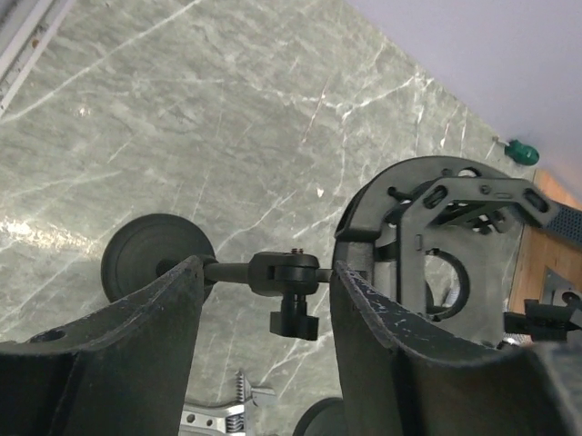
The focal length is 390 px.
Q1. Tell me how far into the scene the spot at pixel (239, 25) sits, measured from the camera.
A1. ~459 millimeters

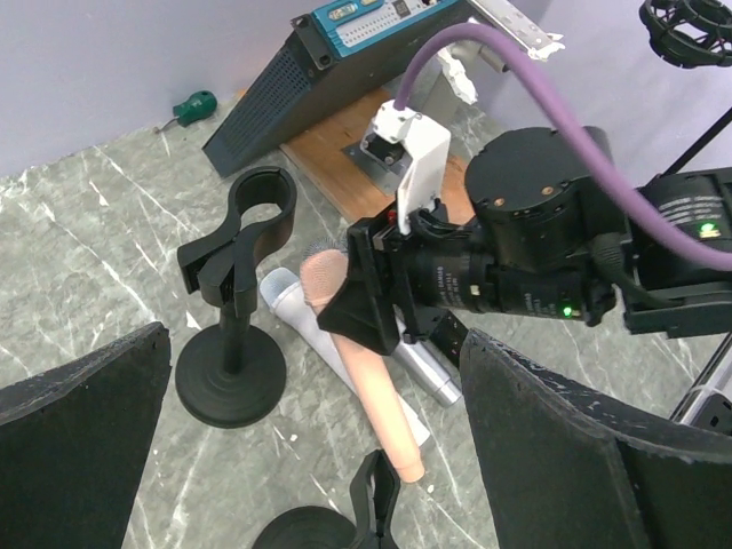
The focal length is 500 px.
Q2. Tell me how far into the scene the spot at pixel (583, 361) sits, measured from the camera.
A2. ~613 millimeters

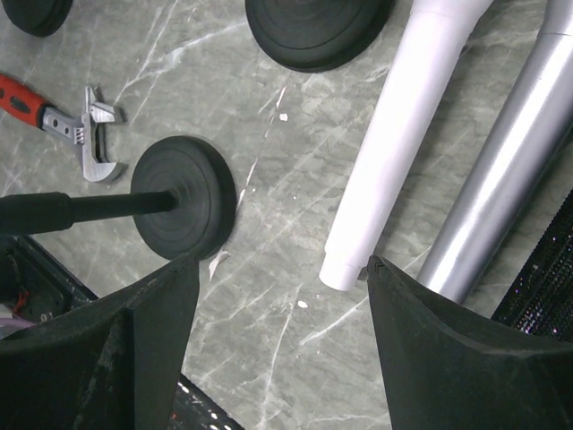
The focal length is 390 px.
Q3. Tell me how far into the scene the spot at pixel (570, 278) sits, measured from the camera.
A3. ~187 millimeters

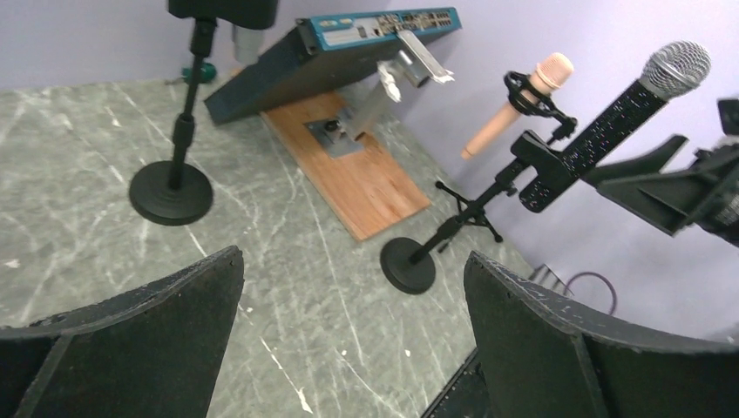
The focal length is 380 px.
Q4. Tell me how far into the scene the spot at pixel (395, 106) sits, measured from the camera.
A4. ~996 millimeters

